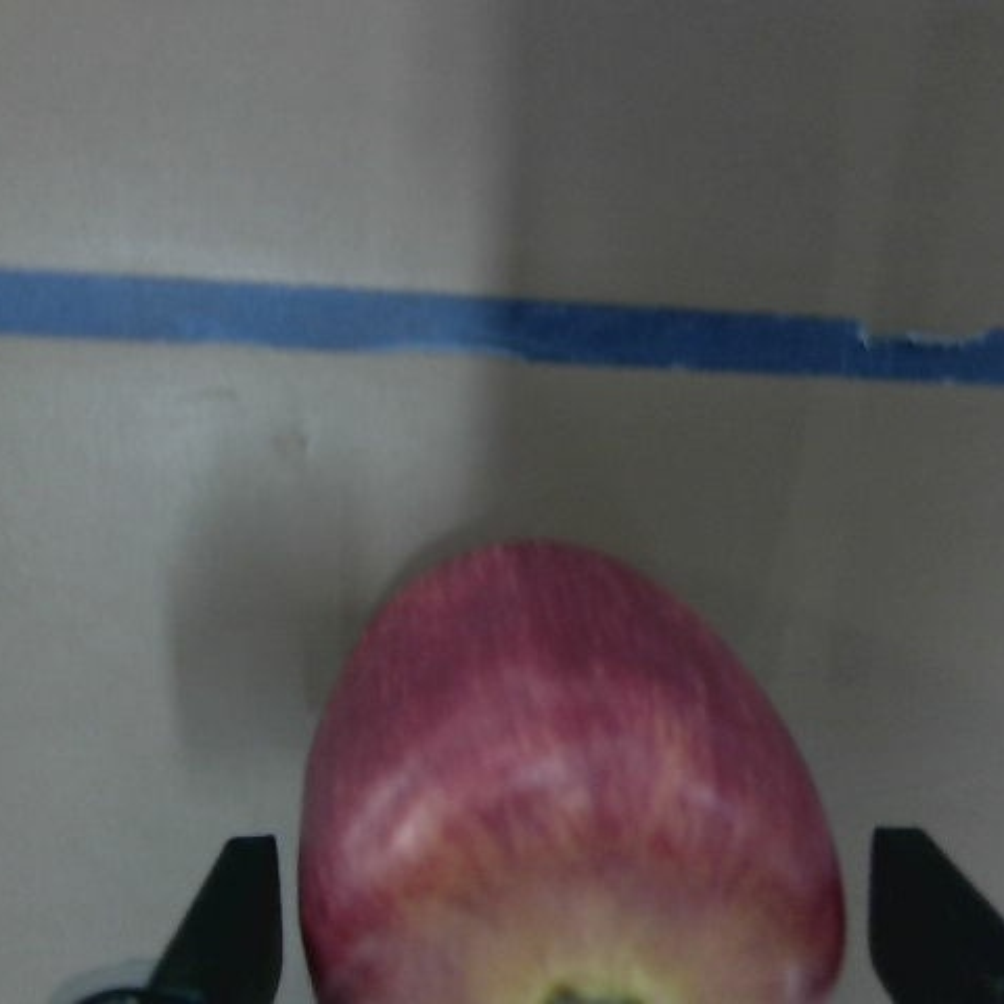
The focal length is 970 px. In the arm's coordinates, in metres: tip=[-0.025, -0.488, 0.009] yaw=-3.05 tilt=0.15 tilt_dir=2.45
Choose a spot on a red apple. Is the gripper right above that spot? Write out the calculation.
Red apple: at (563, 810)
Spot straight below the gripper: (550, 795)
Error right in the picture ≈ -0.008 m
Error up in the picture ≈ 0.033 m
Picture right, in the arm's axes = (cos(yaw), sin(yaw)) = (cos(-3.05), sin(-3.05)) = (-0.996, -0.091)
Picture up, in the arm's axes = (-sin(yaw), cos(yaw)) = (0.091, -0.996)
Move = error right × picture right + error up × picture up = -0.008 × (-0.996, -0.091) + 0.033 × (0.091, -0.996) = (0.011, -0.032) m
Goal = tip + move = (-0.025, -0.488) + (0.011, -0.032) = (-0.014, -0.520) m
Length of the move = √(0.011² + (-0.032)²) = 0.034 m
Lined up (within 0.02 m)? 0.034 ≥ 0.02, so no
